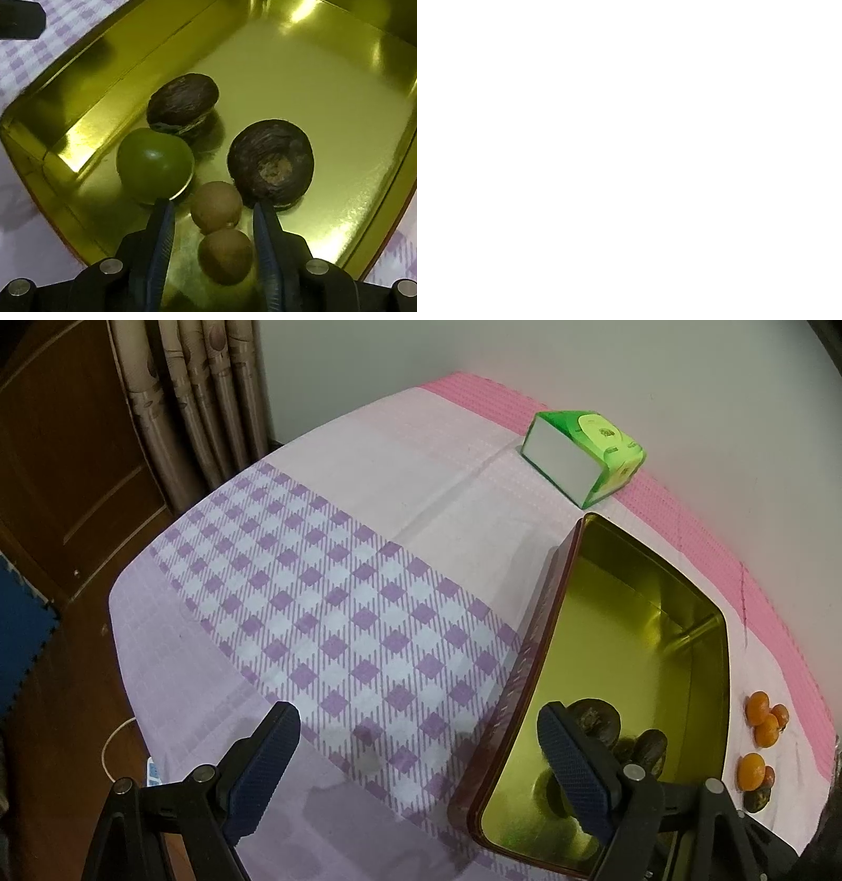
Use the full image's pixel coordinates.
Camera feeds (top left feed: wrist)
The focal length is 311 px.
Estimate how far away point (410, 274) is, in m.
0.119
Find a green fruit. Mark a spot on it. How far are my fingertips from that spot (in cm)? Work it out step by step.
Where the fingertips would meet: pixel (215, 213), depth ~ 12.9 cm
Green fruit: pixel (155, 164), depth ~ 13.5 cm
Forward = object depth - fingertip depth = 13.5 - 12.9 = 0.6 cm
Right of the fingertips ~ -2.6 cm
Down from the fingertips ~ -2.0 cm
Distance = sqrt(forward**2 + right**2 + down**2) = sqrt(0.6**2 + (-2.6)**2 + (-2.0)**2) = 3.3 cm
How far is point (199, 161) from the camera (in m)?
0.165
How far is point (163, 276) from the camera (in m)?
0.088
